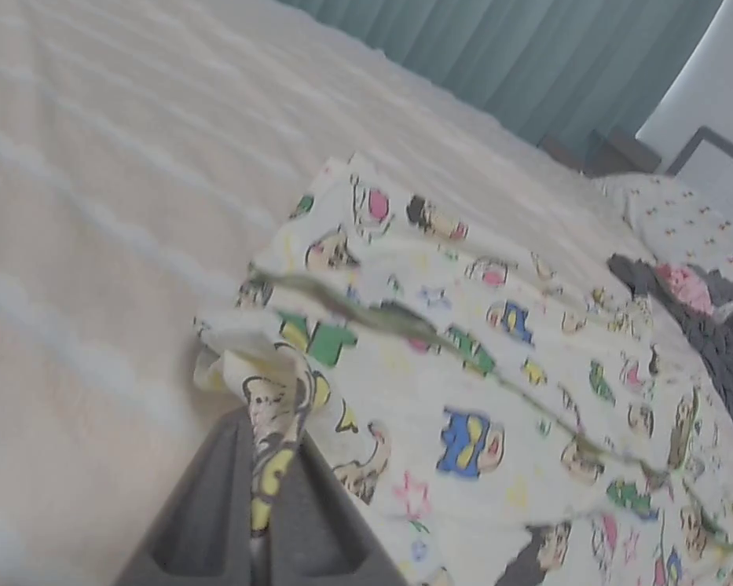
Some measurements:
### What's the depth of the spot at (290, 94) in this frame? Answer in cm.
46.2

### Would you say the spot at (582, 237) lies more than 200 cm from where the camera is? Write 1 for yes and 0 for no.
0

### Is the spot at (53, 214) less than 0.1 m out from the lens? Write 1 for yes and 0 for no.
0

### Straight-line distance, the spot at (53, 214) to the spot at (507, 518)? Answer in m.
0.288

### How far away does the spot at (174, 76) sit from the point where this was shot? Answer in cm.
34.1

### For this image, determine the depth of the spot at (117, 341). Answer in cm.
15.5

